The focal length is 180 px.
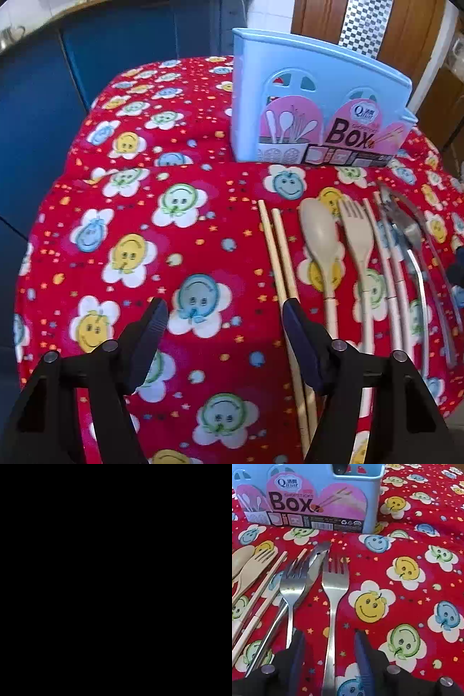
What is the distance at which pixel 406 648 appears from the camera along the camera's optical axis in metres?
0.132

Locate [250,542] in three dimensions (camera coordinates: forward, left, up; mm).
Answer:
(204, 122, 50)

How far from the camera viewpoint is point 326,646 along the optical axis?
13.7 centimetres

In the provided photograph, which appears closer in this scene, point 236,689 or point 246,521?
point 236,689

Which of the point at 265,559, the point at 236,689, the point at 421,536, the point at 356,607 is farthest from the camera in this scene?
the point at 421,536

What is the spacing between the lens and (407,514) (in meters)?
0.227

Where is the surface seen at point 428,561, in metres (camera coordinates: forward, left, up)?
(0.177, -0.085, 0.020)

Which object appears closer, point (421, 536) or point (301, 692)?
point (301, 692)

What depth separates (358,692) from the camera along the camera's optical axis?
0.116 meters

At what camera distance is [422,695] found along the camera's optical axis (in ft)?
0.211

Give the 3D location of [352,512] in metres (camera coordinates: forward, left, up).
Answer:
(0.186, -0.006, 0.072)

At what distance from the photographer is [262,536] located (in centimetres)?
20.8

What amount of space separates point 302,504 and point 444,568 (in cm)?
16.7

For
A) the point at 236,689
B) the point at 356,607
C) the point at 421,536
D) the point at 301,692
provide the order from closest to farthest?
the point at 236,689, the point at 301,692, the point at 356,607, the point at 421,536

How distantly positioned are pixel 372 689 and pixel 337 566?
119 mm

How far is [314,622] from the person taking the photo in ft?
0.486

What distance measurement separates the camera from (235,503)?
27.0 cm

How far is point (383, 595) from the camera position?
6.23 inches

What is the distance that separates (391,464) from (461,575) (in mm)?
266

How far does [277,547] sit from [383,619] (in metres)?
0.141

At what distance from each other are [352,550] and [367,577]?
0.119 feet

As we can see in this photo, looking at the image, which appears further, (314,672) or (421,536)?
(421,536)

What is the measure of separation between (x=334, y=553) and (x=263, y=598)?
0.085 meters
